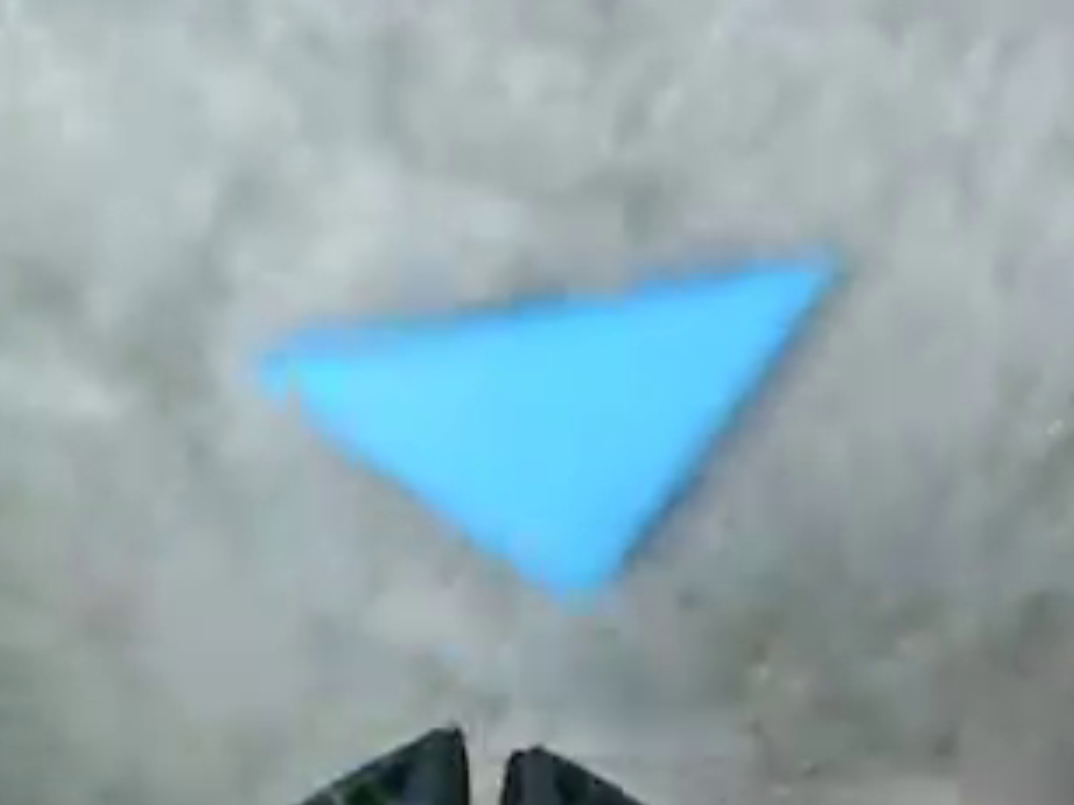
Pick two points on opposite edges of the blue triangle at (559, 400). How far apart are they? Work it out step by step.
Physical size: about 2.6 cm
Opposite edges: (544, 298), (587, 585)
Size in pixels = sqrt((587 - 544)^2 + (585 - 298)^2) = 290 px
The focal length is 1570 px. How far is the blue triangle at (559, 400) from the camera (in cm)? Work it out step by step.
Distance = focal length * physical size / size in pixels = 1570 * 2.6 / 290 = 14.1 cm
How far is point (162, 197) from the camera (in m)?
0.137
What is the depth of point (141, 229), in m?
0.137
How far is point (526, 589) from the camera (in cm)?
14.5
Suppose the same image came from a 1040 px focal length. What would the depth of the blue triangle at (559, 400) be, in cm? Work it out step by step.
Distance = focal length * physical size / size in pixels = 1040 * 2.6 / 290 = 9.3 cm
